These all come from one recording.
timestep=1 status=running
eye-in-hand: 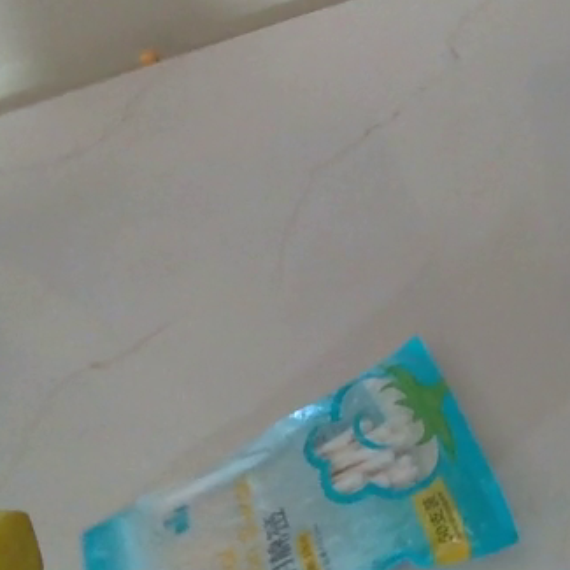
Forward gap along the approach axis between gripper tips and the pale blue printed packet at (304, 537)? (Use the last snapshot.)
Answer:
Approx. 11.4 cm.
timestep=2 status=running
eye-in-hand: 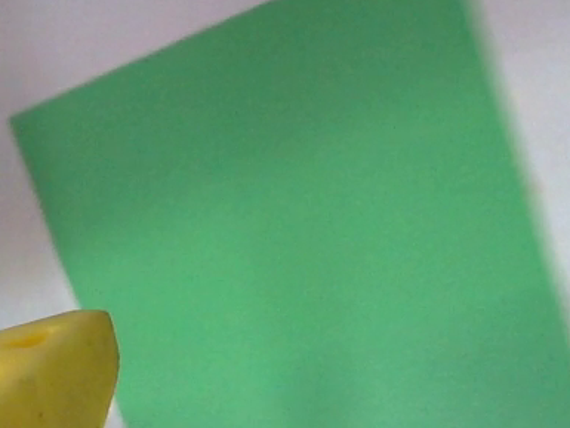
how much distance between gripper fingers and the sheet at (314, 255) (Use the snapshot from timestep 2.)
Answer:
approx 8.9 cm
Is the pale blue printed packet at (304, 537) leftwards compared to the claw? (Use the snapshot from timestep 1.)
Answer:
Yes
